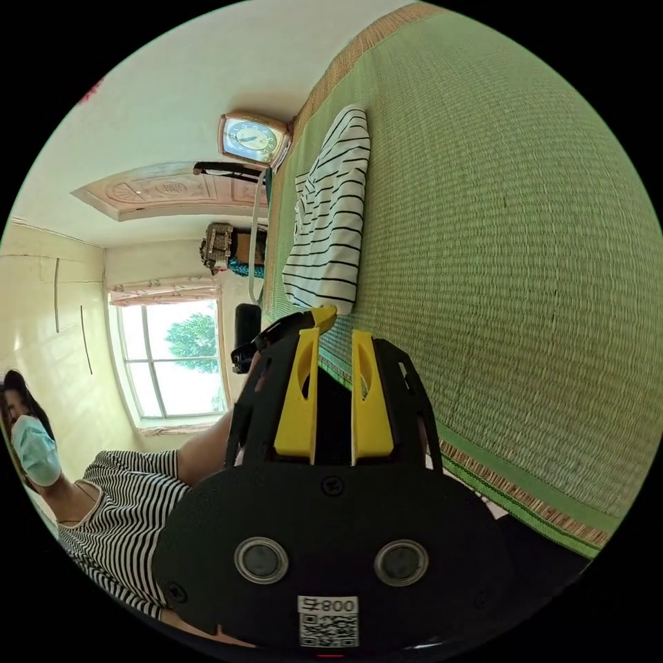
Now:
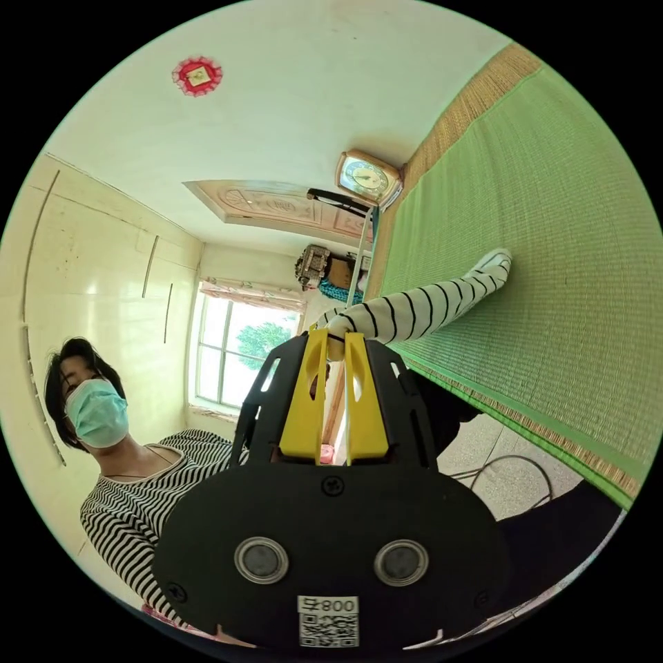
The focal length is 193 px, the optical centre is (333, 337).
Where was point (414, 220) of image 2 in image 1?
[297, 172]
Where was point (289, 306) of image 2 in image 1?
[202, 295]
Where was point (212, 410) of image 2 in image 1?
[160, 427]
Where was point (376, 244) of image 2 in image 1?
[270, 209]
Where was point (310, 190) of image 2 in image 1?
[197, 165]
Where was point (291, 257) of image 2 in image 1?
[193, 241]
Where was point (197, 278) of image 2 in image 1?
[105, 290]
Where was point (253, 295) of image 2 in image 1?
[163, 293]
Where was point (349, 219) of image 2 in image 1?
[246, 188]
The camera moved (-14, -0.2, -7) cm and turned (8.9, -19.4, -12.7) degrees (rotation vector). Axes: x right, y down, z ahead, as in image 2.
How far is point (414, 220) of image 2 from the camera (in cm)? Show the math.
Same point in image 1: (297, 172)
Lens distortion: too large to triangulate
Depth by eye ≈ 65.7 cm
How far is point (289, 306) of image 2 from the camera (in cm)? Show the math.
Same point in image 1: (202, 295)
Lens distortion: too large to triangulate
Depth by eye ≈ 317.3 cm
